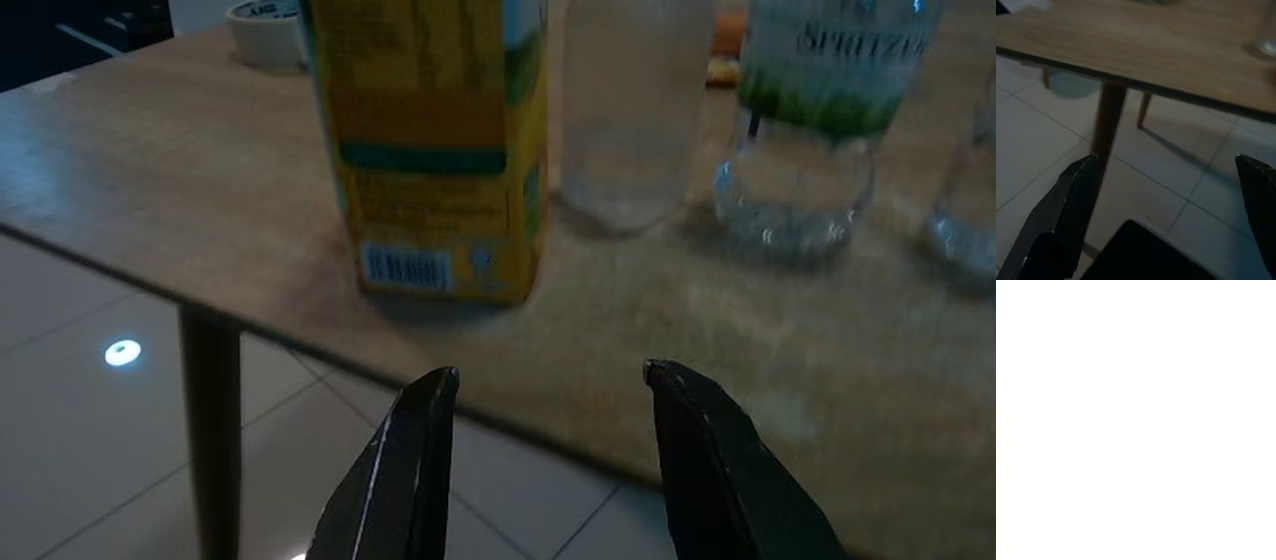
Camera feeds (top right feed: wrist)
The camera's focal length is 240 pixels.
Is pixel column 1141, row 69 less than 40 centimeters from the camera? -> Yes.
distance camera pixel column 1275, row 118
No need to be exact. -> 21 centimeters.
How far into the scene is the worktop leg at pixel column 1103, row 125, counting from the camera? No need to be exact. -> 45 centimeters.
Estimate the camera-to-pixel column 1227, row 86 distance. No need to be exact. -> 23 centimeters.
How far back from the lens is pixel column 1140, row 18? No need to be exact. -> 35 centimeters.
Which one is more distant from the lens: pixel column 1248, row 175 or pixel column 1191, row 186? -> Pixel column 1191, row 186.
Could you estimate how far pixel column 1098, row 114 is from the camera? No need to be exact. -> 45 centimeters.
